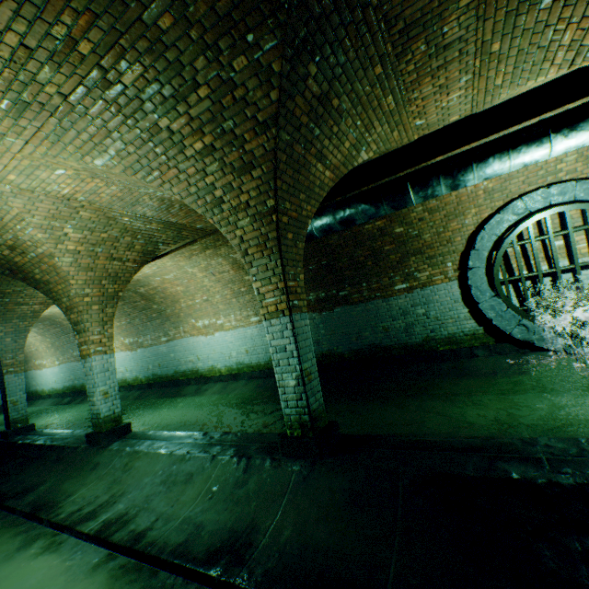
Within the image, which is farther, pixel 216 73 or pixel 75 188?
pixel 75 188

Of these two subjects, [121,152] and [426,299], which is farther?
[426,299]

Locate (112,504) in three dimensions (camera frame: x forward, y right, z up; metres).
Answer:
(4.19, -2.58, -2.99)

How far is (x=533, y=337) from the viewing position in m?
6.36

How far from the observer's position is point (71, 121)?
10.5 ft

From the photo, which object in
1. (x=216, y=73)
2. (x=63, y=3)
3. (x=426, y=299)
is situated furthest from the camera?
(x=426, y=299)

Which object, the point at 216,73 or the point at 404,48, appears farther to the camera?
the point at 404,48

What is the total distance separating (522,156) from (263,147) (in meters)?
4.10

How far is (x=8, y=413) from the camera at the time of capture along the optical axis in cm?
864

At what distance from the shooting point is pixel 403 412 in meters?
5.79

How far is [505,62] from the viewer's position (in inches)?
142

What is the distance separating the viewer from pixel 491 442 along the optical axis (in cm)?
321

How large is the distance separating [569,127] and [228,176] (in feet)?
16.0

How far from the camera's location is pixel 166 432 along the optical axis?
605 cm

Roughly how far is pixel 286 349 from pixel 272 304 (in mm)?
627

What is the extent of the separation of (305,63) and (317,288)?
6.60 m

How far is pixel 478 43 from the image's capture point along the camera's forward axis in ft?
10.9

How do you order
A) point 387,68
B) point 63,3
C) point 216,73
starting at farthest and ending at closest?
point 387,68, point 216,73, point 63,3

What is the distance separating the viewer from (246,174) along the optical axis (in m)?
3.52

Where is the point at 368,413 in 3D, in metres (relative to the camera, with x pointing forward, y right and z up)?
(6.12, 1.54, -2.48)

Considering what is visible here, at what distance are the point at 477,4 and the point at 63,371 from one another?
22248 mm

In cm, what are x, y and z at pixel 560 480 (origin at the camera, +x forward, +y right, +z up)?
(243, 219, -154)

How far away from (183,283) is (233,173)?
819 centimetres
